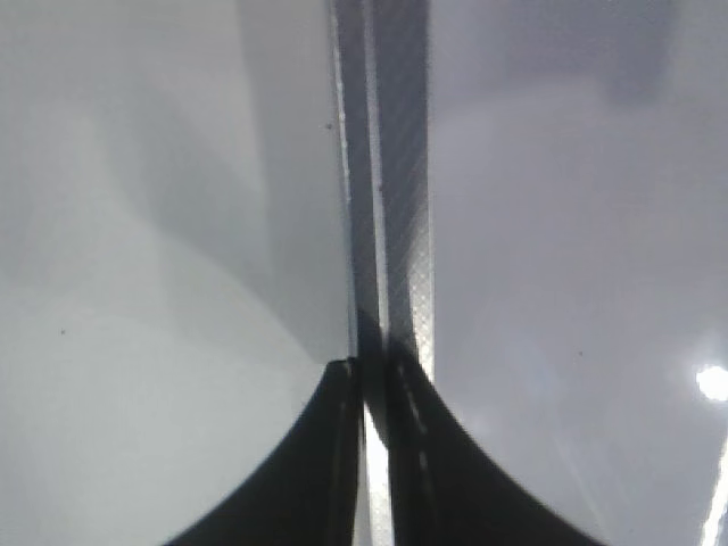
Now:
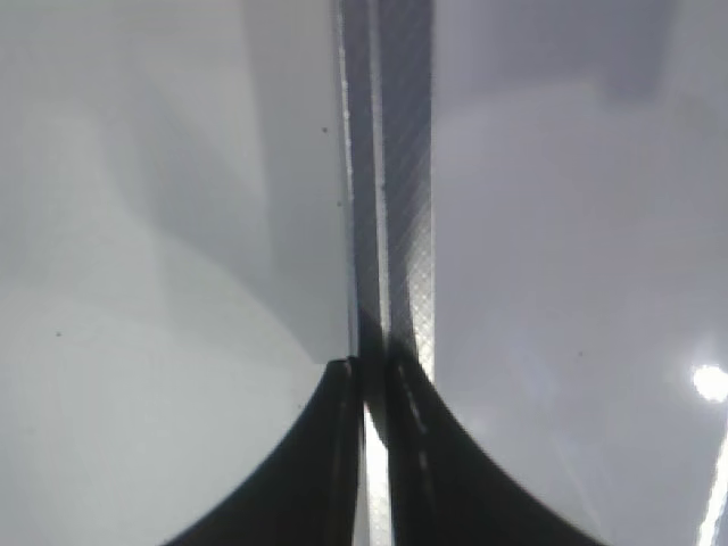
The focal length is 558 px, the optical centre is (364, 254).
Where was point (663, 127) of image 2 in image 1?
[670, 142]
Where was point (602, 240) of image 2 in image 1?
[609, 254]
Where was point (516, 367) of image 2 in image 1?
[523, 380]
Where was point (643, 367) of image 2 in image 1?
[650, 380]
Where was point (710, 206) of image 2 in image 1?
[717, 219]
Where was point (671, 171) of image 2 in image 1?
[678, 185]
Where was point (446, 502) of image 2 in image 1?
on the gripper
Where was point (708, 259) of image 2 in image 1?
[715, 272]
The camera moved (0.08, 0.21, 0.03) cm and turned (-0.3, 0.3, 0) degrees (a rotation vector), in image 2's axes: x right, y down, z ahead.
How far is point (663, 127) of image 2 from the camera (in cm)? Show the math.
In image 1: (670, 142)
Lens distortion: small
Corrected for the turn = (670, 142) rotated by (0.3, -0.3, 0) degrees = (667, 139)
Shift in y = 139 - 127 = 12 px
Pixels from centre = 139 - 254 = -115 px
Depth = (focal length * move down - pixels from centre * move ahead) / shift = (558 * 0.21 - (-115) * 0.03) / 12 = (117.18 - (-3.45)) / 12 = 120.63 / 12 = 10.1 cm
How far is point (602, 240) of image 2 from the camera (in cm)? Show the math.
In image 1: (609, 254)
Lens distortion: small
Corrected for the turn = (609, 254) rotated by (0.3, -0.3, 0) degrees = (606, 251)
Shift in y = 251 - 240 = 11 px
Pixels from centre = 251 - 254 = -3 px
Depth = (focal length * move down - pixels from centre * move ahead) / shift = (558 * 0.21 - (-3) * 0.03) / 11 = (117.18 - (-0.09)) / 11 = 117.27 / 11 = 10.7 cm
